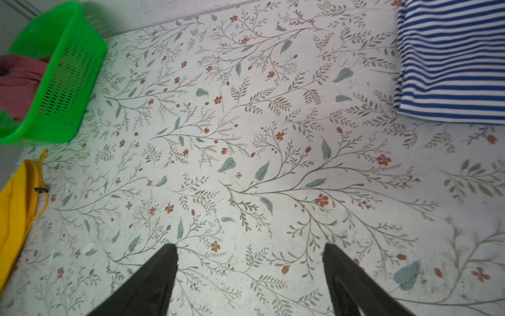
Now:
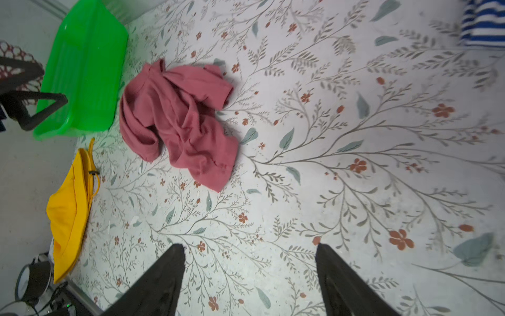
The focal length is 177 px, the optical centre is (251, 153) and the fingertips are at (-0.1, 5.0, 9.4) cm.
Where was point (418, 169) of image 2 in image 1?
[367, 206]
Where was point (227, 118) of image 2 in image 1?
[206, 146]
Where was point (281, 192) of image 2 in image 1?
[254, 221]
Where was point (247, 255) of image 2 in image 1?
[217, 286]
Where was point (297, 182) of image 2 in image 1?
[270, 212]
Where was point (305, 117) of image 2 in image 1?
[279, 152]
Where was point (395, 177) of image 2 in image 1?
[351, 211]
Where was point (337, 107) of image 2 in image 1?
[306, 148]
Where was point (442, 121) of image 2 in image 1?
[383, 168]
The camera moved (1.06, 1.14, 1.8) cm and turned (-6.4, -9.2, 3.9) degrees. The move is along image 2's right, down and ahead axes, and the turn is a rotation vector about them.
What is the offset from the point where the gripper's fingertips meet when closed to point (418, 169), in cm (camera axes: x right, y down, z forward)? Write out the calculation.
Same point in image 1: (367, 206)
Lens distortion: small, but non-square pixels can throw off triangulation
Estimated depth ≈ 17.8 cm
Right of the camera = (x − centre x) × depth ÷ focal length = (418 − 251) × 17.8 ÷ 177 = 16.8 cm
Down from the camera = (y − centre y) × depth ÷ focal length = (169 − 153) × 17.8 ÷ 177 = 1.6 cm
From the fingertips = (right, down, depth) − fingertips = (16.8, 1.6, 17.8) − (-0.1, 5.0, 9.4) = (16.9, -3.4, 8.4) cm
If I closed now, would that point be between the fingertips? no
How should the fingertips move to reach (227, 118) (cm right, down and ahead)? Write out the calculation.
Same point in image 1: (206, 146)
Lens distortion: small, but non-square pixels can throw off triangulation
Estimated depth ≈ 30.9 cm
Right of the camera ≈ -4.2 cm
Down from the camera ≈ -5.7 cm
From the fingertips = (right, down, depth) − fingertips = (-4.2, -5.7, 30.9) − (-0.1, 5.0, 9.4) = (-4.1, -10.7, 21.5) cm
If I closed now, would that point be between the fingertips? no
